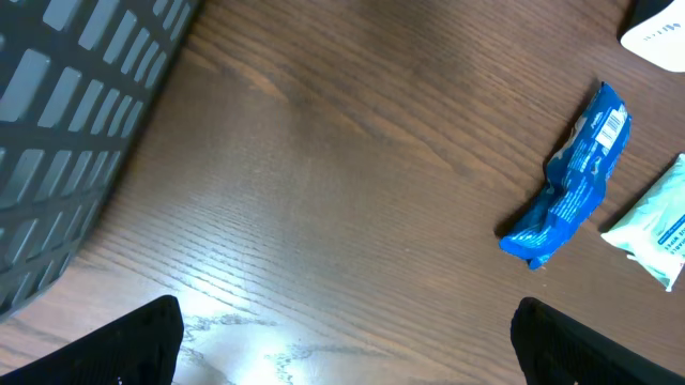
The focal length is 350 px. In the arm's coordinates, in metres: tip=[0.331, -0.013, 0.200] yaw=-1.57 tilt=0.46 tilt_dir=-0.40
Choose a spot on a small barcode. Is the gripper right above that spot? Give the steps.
Small barcode: at (607, 135)
Going straight down, the gripper lands at: (296, 224)
Error right in the image ≈ 0.270 m
Error up in the image ≈ 0.082 m
Image right, in the arm's axes = (cos(yaw), sin(yaw)) = (cos(-1.57), sin(-1.57)) = (0.001, -1.000)
Image up, in the arm's axes = (-sin(yaw), cos(yaw)) = (1.000, 0.001)
Move = error right · image right + error up · image up = 0.270 · (0.001, -1.000) + 0.082 · (1.000, 0.001) = (0.082, -0.270) m
Target = tip + move = (0.331, -0.013) + (0.082, -0.270) = (0.413, -0.283) m
Length of the move = √(0.082² + (-0.270)²) = 0.282 m
Lined up (within 0.02 m)? 0.282 ≥ 0.02, so no
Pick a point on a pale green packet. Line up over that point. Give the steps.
Pale green packet: at (648, 233)
Going straight down, the gripper lands at: (296, 224)
Error right in the image ≈ 0.345 m
Error up in the image ≈ -0.010 m
Image right, in the arm's axes = (cos(yaw), sin(yaw)) = (cos(-1.57), sin(-1.57)) = (0.001, -1.000)
Image up, in the arm's axes = (-sin(yaw), cos(yaw)) = (1.000, 0.001)
Move = error right · image right + error up · image up = 0.345 · (0.001, -1.000) + (-0.010) · (1.000, 0.001) = (-0.010, -0.345) m
Target = tip + move = (0.331, -0.013) + (-0.010, -0.345) = (0.321, -0.358) m
Length of the move = √((-0.010)² + (-0.345)²) = 0.345 m
Lined up before moving (within 0.02 m)? 0.345 ≥ 0.02, so no
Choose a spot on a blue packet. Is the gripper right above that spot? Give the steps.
Blue packet: at (581, 165)
Going straight down, the gripper lands at: (296, 224)
Error right in the image ≈ 0.243 m
Error up in the image ≈ 0.055 m
Image right, in the arm's axes = (cos(yaw), sin(yaw)) = (cos(-1.57), sin(-1.57)) = (0.001, -1.000)
Image up, in the arm's axes = (-sin(yaw), cos(yaw)) = (1.000, 0.001)
Move = error right · image right + error up · image up = 0.243 · (0.001, -1.000) + 0.055 · (1.000, 0.001) = (0.055, -0.243) m
Target = tip + move = (0.331, -0.013) + (0.055, -0.243) = (0.386, -0.256) m
Length of the move = √(0.055² + (-0.243)²) = 0.249 m
Lined up (within 0.02 m)? 0.249 ≥ 0.02, so no
